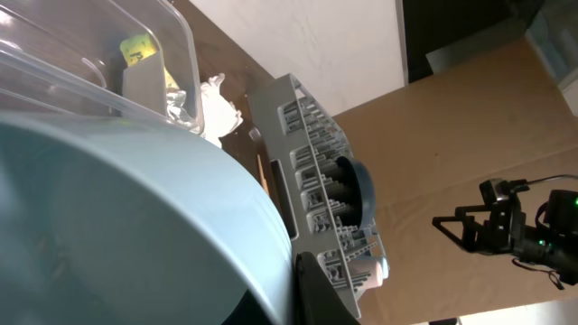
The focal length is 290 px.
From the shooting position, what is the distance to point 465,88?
1044 millimetres

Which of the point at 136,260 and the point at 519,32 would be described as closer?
the point at 136,260

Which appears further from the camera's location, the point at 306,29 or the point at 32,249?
the point at 306,29

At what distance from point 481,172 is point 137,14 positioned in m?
1.081

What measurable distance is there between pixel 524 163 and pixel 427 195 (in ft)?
1.013

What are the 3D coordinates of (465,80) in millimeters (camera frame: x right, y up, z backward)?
(627, 295, -1047)

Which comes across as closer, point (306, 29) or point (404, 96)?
point (306, 29)

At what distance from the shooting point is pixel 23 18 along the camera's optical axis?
0.234 m

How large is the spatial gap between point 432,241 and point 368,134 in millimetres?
453

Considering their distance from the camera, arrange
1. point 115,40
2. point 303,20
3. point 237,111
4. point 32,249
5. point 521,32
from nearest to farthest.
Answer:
1. point 32,249
2. point 115,40
3. point 237,111
4. point 303,20
5. point 521,32

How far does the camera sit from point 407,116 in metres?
1.115

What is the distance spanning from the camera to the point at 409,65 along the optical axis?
1.027 m

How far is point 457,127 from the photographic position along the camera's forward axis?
1.035 meters

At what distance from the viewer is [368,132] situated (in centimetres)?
116.6

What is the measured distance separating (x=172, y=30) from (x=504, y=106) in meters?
1.104

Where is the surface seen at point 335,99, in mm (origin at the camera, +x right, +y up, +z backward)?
(166, 236, -1099)

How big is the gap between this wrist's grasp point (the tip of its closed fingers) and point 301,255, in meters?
0.011

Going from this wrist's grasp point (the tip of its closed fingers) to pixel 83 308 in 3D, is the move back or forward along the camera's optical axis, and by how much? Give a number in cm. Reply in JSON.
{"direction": "forward", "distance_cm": 2.1}

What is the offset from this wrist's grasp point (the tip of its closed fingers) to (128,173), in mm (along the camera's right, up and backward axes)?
(-31, 32, 38)

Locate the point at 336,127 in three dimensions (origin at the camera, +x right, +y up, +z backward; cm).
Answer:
(14.6, 11.3, -94.8)

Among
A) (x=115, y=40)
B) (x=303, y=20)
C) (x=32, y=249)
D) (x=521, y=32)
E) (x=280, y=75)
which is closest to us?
(x=32, y=249)

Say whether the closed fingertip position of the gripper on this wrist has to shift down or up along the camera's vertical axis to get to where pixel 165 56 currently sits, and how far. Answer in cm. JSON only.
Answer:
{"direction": "up", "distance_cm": 13.3}

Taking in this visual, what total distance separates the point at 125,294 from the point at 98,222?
0.032 meters

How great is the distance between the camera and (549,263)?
45.1 cm

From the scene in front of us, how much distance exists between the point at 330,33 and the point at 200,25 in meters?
0.344

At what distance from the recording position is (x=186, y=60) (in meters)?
0.263

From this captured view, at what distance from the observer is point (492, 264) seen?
3.065 feet
